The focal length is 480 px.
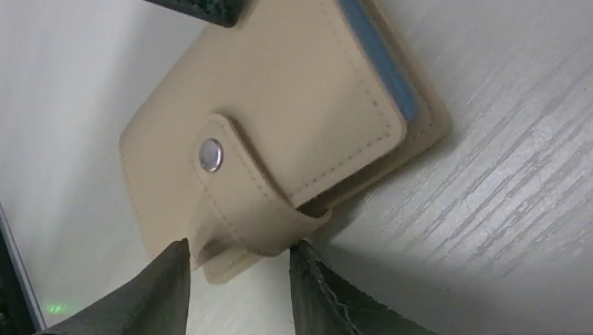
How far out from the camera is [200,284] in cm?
18.2

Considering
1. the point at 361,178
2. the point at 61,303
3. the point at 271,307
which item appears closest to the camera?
the point at 361,178

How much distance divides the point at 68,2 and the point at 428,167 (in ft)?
0.770

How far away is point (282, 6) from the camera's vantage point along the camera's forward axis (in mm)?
132

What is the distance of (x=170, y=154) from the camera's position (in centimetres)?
16.0

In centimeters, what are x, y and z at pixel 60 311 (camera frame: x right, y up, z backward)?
(-13.7, -8.3, -26.0)

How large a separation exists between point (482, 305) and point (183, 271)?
0.075m

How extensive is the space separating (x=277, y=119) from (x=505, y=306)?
0.237 feet

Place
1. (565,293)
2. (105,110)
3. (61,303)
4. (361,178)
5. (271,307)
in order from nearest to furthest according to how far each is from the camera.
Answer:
(565,293) < (361,178) < (271,307) < (105,110) < (61,303)

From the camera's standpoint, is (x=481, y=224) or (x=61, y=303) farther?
(x=61, y=303)

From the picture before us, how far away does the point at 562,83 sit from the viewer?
0.364ft

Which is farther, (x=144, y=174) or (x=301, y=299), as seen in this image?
(x=144, y=174)

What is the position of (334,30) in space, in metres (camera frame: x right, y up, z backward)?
(0.009, 0.034, -0.121)

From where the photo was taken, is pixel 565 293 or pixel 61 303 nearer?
pixel 565 293

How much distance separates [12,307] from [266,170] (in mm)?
243

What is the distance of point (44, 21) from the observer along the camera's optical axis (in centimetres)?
28.6

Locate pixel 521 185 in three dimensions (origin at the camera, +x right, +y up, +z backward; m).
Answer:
(0.051, -0.004, -0.114)

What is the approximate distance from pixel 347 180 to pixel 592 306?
0.196 feet

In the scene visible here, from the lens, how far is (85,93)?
248 mm

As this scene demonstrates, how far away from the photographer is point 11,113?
0.318 meters

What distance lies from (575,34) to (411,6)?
41 millimetres

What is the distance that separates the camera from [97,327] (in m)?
0.076

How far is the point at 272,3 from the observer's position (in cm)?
13.4
